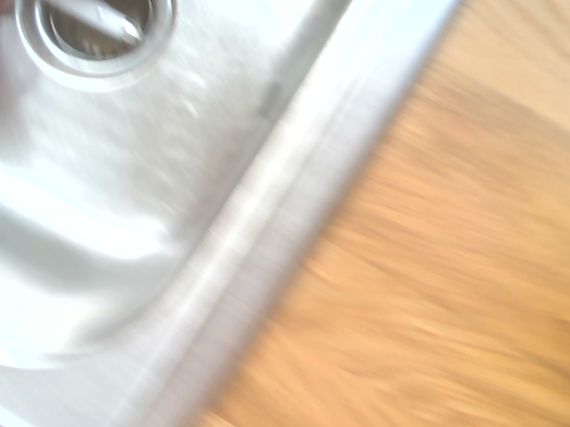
Operator: Work out how far pixel (383,212) is from the camera's viewpoint. In centimeters, please.
Robot: 30.0 cm
Operator: Pixel (279,226) is how far from the camera, in centimeters?
Robot: 30.2 cm
Operator: In the actual world, pixel (291,160) is how far from pixel (221,417), in centimeters?
Robot: 12.3 cm
Operator: I'd like the distance from the camera to pixel (473,363). In centimeters, please.
Robot: 30.4 cm
Operator: If I'm looking through this camera, how far away is pixel (342,354), in centimeters?
Robot: 30.5 cm
Operator: Pixel (291,160) — depth, in centimeters?
Robot: 30.0 cm
Operator: If I drew a straight line from pixel (383,212) to pixel (473,363), how long would it be, in centimeters?
Robot: 7.9 cm
